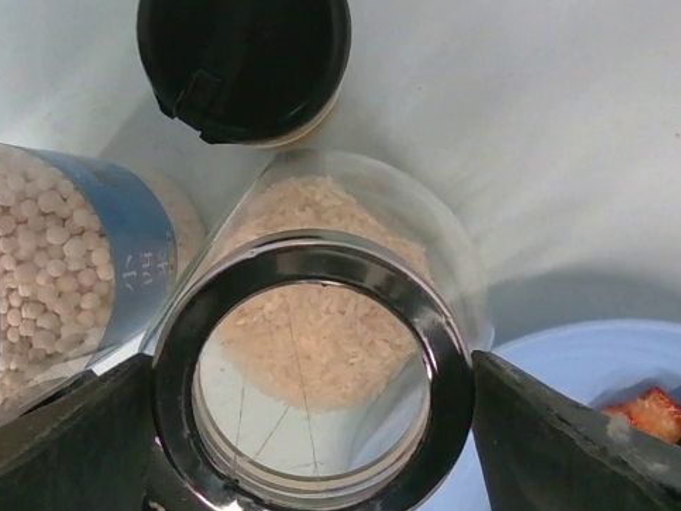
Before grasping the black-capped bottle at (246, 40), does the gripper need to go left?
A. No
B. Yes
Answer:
B. Yes
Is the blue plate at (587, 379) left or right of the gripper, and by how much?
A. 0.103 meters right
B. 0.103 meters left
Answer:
A. 0.103 meters right
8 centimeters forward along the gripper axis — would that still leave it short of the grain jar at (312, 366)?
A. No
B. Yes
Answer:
A. No
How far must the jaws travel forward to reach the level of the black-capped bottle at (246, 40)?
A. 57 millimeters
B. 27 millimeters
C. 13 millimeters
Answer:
B. 27 millimeters
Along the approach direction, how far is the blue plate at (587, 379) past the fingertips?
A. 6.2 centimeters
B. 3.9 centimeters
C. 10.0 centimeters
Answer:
B. 3.9 centimeters
